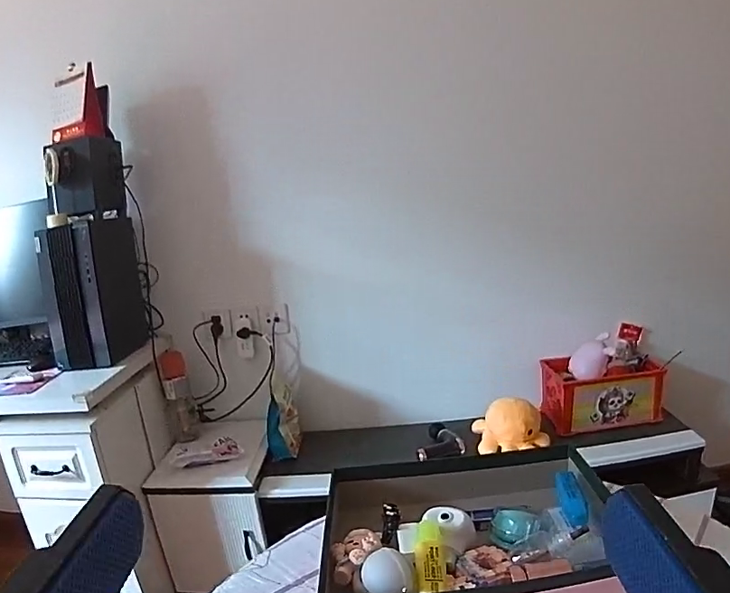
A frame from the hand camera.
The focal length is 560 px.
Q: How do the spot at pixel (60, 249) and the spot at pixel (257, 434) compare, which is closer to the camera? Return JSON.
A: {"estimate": "spot at pixel (60, 249)"}
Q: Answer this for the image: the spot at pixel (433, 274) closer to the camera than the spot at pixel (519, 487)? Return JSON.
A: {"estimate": false}
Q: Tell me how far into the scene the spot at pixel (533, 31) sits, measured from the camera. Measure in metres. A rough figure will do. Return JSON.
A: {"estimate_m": 1.5}
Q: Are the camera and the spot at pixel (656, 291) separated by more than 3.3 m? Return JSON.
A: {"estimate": false}
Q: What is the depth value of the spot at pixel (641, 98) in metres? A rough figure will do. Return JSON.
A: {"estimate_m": 1.5}
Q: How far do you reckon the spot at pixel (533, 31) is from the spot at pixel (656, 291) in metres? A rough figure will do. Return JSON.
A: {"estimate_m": 0.9}
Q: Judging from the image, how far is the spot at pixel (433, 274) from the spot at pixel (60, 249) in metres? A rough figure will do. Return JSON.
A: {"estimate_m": 1.0}
